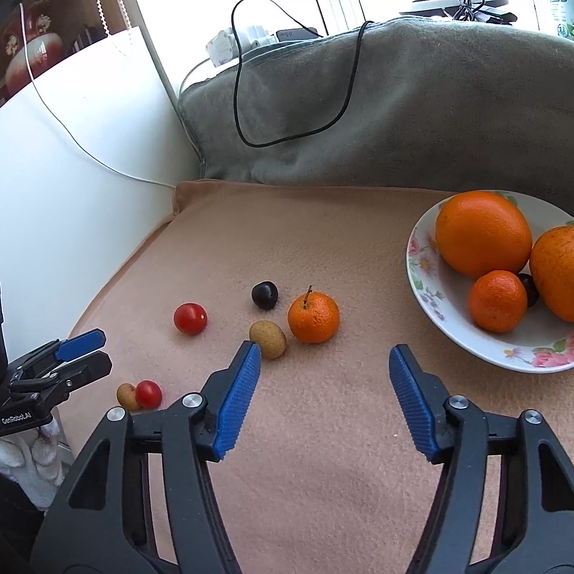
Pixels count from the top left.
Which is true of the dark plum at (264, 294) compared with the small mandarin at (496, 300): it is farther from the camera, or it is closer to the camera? farther
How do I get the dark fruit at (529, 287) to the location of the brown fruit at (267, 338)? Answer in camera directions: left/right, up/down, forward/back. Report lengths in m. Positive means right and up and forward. (-0.178, -0.036, 0.042)
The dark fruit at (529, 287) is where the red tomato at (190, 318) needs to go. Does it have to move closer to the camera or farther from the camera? closer
